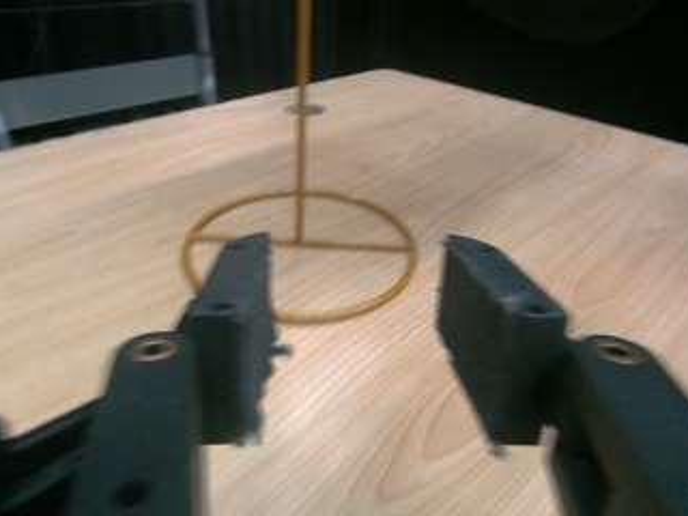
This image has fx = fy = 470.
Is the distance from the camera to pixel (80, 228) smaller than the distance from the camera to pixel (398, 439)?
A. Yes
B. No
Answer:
B.
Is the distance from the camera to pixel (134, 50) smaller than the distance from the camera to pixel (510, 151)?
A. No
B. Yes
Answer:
A.
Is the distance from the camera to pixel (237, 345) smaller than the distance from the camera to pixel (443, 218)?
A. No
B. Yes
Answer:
B.
